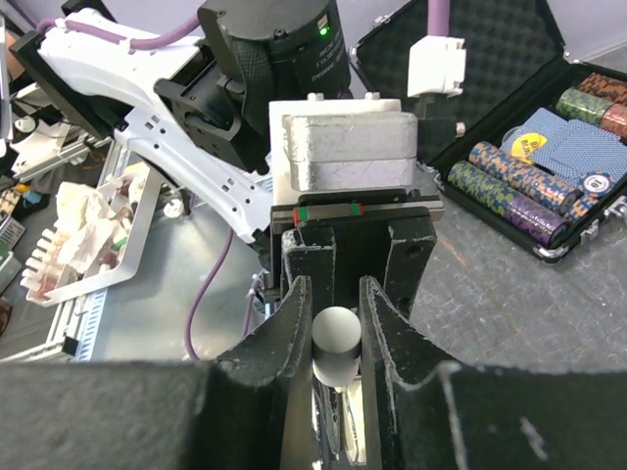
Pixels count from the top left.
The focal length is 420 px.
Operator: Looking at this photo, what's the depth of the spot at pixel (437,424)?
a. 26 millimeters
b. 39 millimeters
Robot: b
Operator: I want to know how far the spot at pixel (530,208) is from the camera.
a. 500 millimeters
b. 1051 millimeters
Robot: a
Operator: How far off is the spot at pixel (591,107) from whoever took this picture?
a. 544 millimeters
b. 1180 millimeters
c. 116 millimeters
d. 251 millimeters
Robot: a
